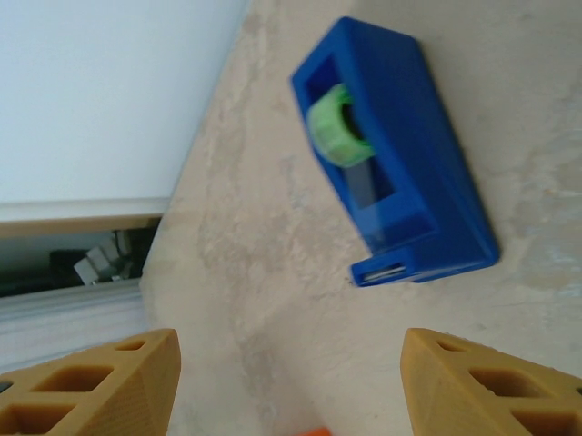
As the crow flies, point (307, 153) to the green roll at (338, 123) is 147 mm.
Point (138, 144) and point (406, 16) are 527 mm apart.
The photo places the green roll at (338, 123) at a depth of 188 mm.
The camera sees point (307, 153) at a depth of 334 mm.
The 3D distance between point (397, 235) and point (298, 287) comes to 179 mm.
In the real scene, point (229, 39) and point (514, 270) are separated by 479 mm, point to point.
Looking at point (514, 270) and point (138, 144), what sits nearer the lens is point (514, 270).
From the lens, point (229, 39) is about 517 mm away.
